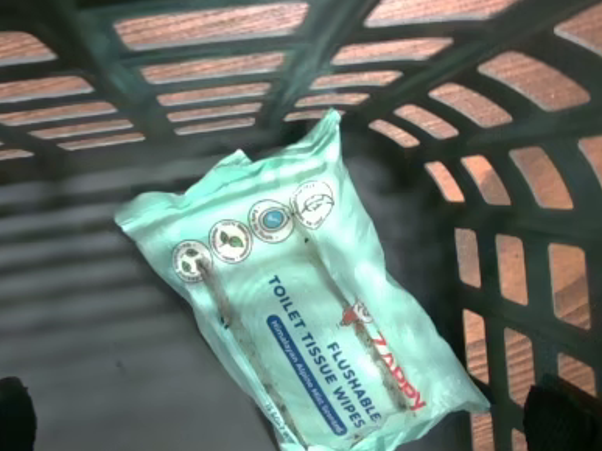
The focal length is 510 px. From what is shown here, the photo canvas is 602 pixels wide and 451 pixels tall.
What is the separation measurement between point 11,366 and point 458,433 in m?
0.18

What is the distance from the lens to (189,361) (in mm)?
196

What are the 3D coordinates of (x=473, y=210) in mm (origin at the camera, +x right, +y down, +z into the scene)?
(64, -5, 191)

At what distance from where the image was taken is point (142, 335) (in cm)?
19.1

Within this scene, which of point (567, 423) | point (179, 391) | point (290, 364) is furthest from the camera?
point (179, 391)

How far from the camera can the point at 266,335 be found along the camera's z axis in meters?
0.17

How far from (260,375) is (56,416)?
8.2 cm

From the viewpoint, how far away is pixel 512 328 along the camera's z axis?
0.586 feet

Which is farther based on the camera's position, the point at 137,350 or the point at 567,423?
the point at 137,350

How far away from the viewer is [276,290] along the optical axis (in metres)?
0.17

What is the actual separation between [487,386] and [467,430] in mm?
28

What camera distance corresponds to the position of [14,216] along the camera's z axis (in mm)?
176

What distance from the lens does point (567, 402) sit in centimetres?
8.3

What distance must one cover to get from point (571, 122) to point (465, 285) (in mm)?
91

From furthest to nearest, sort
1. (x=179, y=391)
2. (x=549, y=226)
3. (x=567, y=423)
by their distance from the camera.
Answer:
1. (x=179, y=391)
2. (x=549, y=226)
3. (x=567, y=423)

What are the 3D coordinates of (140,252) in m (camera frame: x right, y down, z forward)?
(-0.060, 0.010, 0.187)

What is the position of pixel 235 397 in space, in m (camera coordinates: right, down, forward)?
(-0.026, 0.069, 0.202)

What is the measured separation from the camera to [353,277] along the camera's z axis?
0.17 metres

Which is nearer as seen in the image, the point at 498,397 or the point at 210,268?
the point at 210,268

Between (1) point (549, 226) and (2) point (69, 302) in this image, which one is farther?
(2) point (69, 302)

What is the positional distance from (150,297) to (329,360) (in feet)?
0.23

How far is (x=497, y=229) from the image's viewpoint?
17.9 cm
